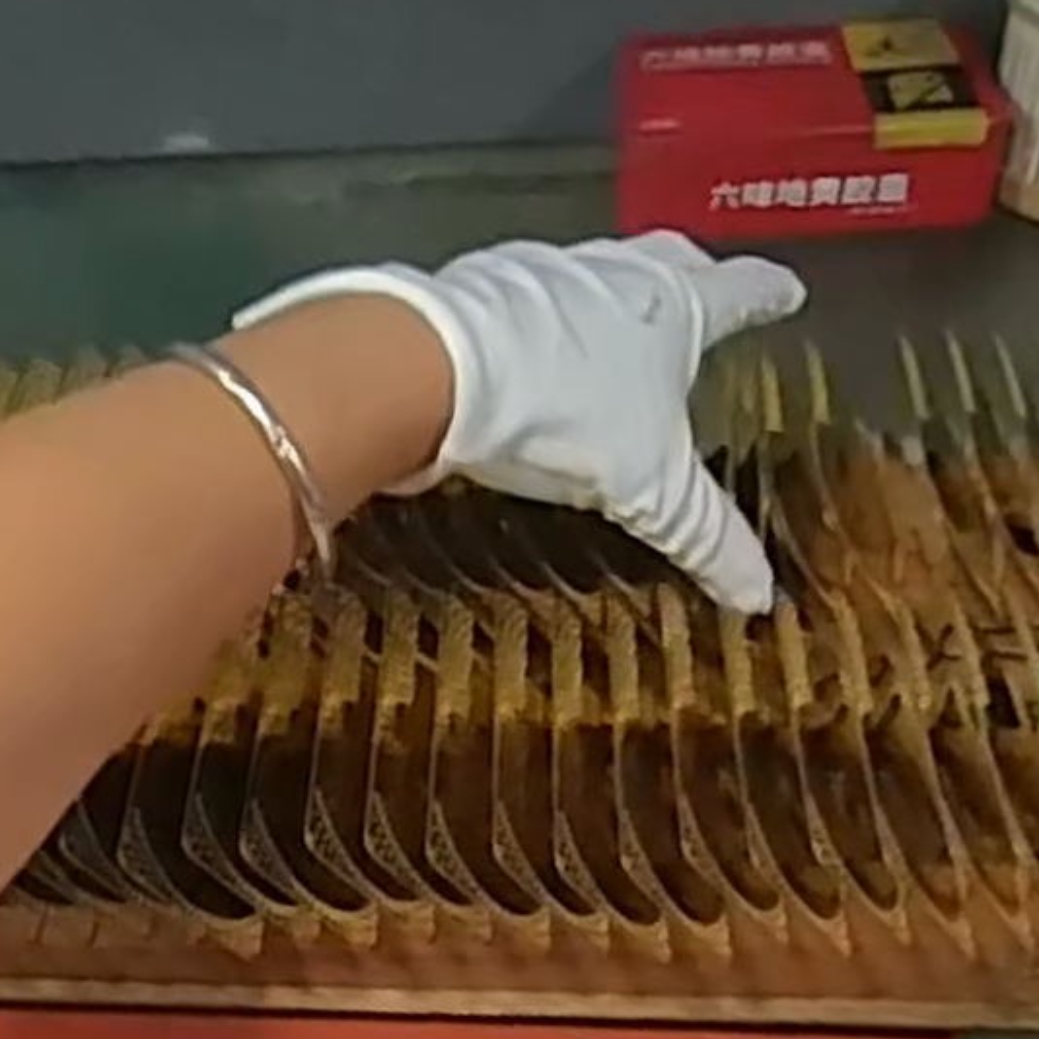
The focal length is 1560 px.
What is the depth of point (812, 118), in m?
0.68
